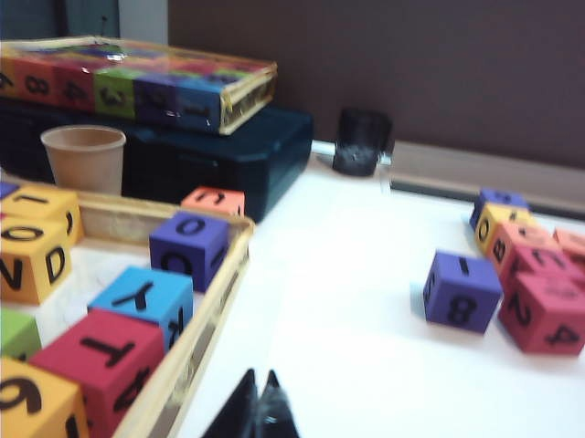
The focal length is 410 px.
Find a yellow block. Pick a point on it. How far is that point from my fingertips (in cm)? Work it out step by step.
Where the fingertips would meet: at (259, 386), depth: about 9.5 cm
Yellow block: at (35, 257), depth: about 31.9 cm
Forward = object depth - fingertip depth = 31.9 - 9.5 = 22.4 cm
Right of the fingertips: about -19.3 cm
Down from the fingertips: about -0.9 cm
Total distance = sqrt(forward^2 + right^2 + down^2) = sqrt(22.4^2 + (-19.3)^2 + (-0.9)^2) = 29.6 cm
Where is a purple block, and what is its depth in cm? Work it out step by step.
Pixel: (462, 294)
Edges: (454, 325), (470, 257)
Apparent span = sqrt((470 - 454)^2 + (325 - 257)^2) = 70 px
Real span: about 6.4 cm
Depth = focal length * real span / apparent span = 410 * 6.4 / 70 = 37.5 cm
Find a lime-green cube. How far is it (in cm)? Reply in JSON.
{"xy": [21, 342], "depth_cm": 24.2}
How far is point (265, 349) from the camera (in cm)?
32.1
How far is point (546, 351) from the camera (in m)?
0.35
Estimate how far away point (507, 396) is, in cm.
30.7
